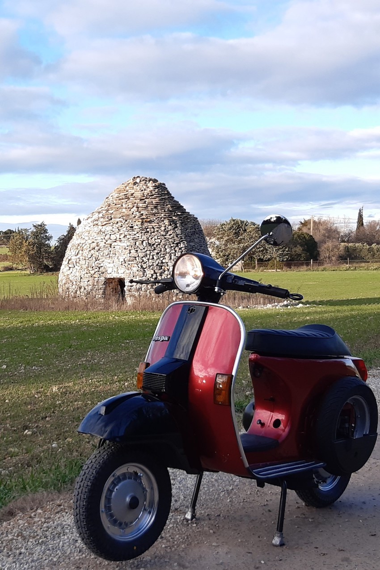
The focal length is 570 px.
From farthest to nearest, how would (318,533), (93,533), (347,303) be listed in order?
(347,303) → (318,533) → (93,533)

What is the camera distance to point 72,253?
86.8 feet

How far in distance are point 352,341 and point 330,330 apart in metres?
8.31

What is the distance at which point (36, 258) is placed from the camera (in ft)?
209

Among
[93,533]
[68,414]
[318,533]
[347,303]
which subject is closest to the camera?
[93,533]

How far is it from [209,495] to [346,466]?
103 centimetres

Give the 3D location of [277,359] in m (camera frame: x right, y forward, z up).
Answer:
(0.55, 3.59, -0.47)

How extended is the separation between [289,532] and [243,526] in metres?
0.28

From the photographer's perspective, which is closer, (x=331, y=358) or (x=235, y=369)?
(x=235, y=369)

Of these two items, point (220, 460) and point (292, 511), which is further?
point (292, 511)

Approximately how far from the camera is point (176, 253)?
24.8 metres

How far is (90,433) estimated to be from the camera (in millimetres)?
3068

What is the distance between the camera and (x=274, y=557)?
3221mm

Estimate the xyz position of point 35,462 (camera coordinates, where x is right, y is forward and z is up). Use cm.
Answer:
(-137, 502, -156)

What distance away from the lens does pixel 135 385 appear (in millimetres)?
7789

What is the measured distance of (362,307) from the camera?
22.7 metres

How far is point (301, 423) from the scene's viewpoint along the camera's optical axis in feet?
12.1

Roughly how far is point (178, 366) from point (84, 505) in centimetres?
91

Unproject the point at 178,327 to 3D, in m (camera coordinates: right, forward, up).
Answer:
(-0.07, 3.50, -0.26)

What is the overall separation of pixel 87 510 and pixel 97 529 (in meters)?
0.12

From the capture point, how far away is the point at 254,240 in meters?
67.1

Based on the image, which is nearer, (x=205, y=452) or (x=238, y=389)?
(x=205, y=452)

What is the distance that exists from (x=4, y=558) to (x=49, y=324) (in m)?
15.4
